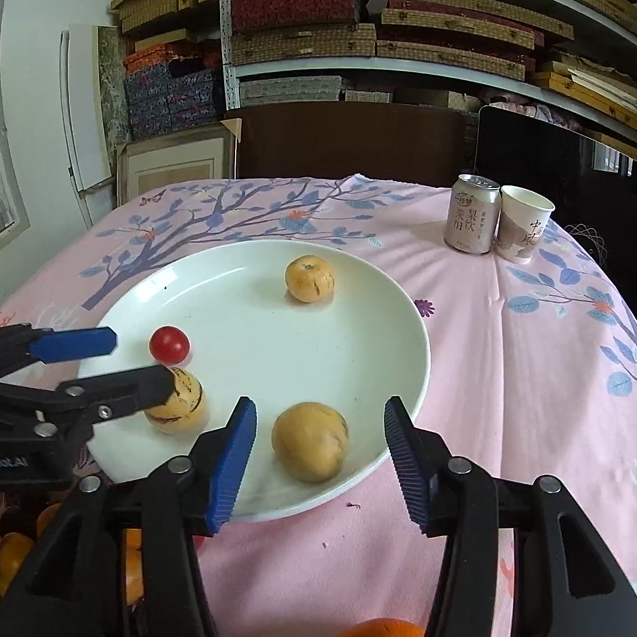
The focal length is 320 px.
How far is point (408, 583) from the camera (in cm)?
11.8
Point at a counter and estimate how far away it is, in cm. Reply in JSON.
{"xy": [552, 385], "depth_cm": 20.0}
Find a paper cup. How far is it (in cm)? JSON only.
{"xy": [524, 225], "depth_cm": 31.0}
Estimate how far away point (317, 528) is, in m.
0.146
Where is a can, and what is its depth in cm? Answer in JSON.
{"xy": [472, 214], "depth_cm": 33.1}
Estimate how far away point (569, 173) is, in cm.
75.7
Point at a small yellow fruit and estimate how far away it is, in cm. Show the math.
Position in the image: (309, 278)
Edges: (285, 279), (334, 279)
Apparent span = 334 - 285 = 49 px
True span ≈ 4.1 cm
Distance = focal length · true span / apparent span = 320 · 4.1 / 49 = 26.8 cm
